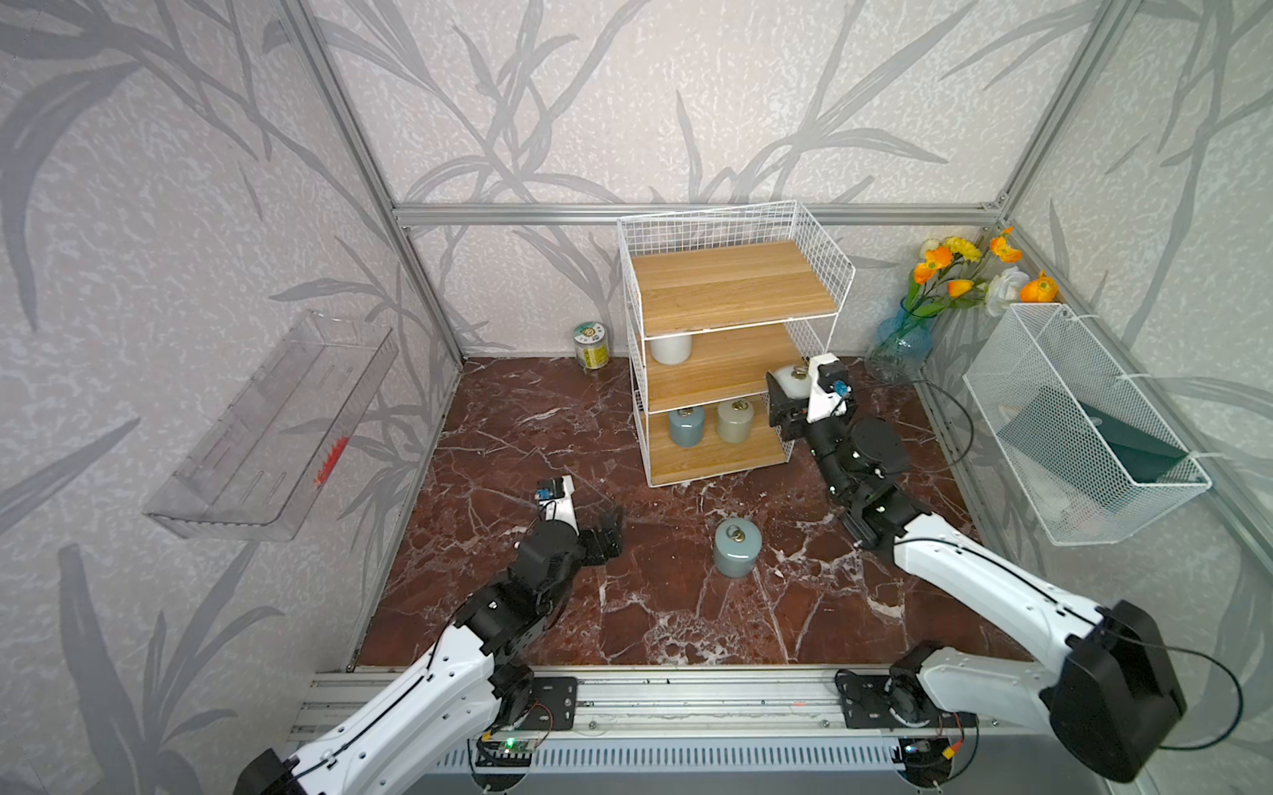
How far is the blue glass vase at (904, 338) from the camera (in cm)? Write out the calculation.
Real span ≈ 11.6 cm
Endpoints: (880, 326), (928, 351)
Span in the image = √((928 − 880)² + (351 − 326)²) = 54 px
Focal length ≈ 490 px
Depth = focal length × real span ÷ span in the image = 490 × 11.6 ÷ 54 = 105.3 cm
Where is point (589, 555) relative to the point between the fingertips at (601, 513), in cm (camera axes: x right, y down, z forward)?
-0.4, 4.1, -9.3
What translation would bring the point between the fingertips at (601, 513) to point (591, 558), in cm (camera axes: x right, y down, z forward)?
-0.1, 4.6, -9.3
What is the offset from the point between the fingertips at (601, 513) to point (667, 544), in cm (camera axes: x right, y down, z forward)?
11.1, 8.5, 10.8
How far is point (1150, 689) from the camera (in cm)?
41.9
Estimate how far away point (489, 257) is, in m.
1.057
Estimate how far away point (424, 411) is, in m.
1.136
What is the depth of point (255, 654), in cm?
67.5
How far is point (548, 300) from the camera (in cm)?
114.8
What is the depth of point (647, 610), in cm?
84.6
